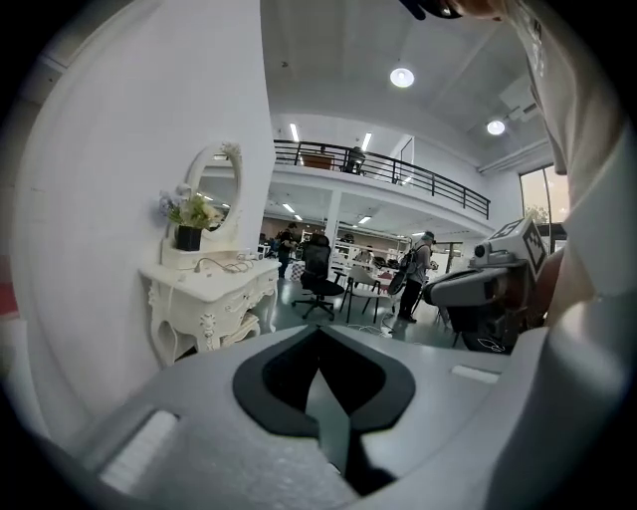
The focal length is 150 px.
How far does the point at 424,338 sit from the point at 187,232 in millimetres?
2891

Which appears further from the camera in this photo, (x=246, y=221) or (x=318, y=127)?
(x=318, y=127)

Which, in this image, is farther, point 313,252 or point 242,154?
point 313,252

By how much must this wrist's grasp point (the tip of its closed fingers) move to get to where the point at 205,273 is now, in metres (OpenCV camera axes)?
(-0.541, 0.044, 0.492)

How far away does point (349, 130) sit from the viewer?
14.580 feet

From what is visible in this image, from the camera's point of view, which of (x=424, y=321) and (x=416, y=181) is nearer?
(x=424, y=321)

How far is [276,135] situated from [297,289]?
17.636 ft

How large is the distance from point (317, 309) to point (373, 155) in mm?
4343

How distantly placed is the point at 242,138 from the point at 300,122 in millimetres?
4673

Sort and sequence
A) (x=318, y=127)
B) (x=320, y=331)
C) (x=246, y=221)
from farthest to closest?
(x=318, y=127) > (x=246, y=221) > (x=320, y=331)

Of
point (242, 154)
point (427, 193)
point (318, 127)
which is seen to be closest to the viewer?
point (242, 154)

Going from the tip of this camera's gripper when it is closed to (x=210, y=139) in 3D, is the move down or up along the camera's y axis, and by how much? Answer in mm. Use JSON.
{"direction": "up", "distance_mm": 796}

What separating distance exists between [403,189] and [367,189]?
99.6 cm

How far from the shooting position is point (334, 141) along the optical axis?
4901 millimetres

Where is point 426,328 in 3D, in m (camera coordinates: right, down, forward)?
(1.865, 1.321, 2.133)

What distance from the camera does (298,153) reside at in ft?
12.683

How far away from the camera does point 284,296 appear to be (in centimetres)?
265.1

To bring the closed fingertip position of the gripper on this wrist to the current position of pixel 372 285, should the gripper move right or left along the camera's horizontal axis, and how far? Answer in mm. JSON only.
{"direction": "right", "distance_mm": 875}

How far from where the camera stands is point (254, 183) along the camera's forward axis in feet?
4.757

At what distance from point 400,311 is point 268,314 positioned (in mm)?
2452

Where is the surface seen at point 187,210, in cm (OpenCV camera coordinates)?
(-75.3, -24.0, 68.0)

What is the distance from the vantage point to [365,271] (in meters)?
2.552

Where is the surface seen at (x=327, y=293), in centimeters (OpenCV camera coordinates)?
(11.8, 56.7, 203.9)

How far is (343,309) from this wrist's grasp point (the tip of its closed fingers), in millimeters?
2638

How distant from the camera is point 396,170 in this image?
382.1 centimetres

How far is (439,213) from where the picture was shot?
3570mm

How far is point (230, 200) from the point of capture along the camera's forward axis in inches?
46.84
